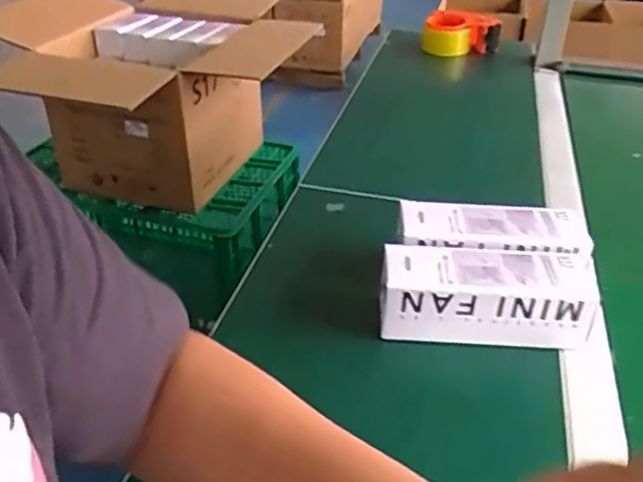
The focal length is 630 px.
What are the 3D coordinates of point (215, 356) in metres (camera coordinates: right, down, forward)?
(-0.065, 0.071, 0.396)

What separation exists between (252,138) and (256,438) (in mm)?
1299

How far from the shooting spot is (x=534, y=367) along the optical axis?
551 mm

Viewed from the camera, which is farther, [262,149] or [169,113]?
[262,149]

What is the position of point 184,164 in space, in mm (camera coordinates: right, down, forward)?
(-289, -163, 1333)

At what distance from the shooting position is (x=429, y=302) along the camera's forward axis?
1.741 ft

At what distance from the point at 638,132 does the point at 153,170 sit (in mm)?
986

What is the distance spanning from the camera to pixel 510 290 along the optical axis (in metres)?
0.523

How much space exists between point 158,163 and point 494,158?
0.739 metres

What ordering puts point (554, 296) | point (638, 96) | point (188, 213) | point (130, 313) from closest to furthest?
1. point (130, 313)
2. point (554, 296)
3. point (638, 96)
4. point (188, 213)

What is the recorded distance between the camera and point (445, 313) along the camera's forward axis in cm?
53.7

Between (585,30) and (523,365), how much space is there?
2.224 metres

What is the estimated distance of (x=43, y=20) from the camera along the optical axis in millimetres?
1490

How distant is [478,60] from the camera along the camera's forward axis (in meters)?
1.268

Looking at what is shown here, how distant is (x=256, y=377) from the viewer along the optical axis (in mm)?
384

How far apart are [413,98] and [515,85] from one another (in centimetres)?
29.7

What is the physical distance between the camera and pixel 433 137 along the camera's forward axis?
1508 millimetres

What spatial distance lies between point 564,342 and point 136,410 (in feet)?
1.209

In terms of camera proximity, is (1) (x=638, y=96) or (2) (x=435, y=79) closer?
(1) (x=638, y=96)

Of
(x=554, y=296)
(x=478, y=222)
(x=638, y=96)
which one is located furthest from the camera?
(x=638, y=96)

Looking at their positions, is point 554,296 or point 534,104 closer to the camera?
point 554,296

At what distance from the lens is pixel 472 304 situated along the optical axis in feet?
1.741

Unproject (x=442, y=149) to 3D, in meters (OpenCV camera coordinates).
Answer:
(0.290, -0.221, 1.498)
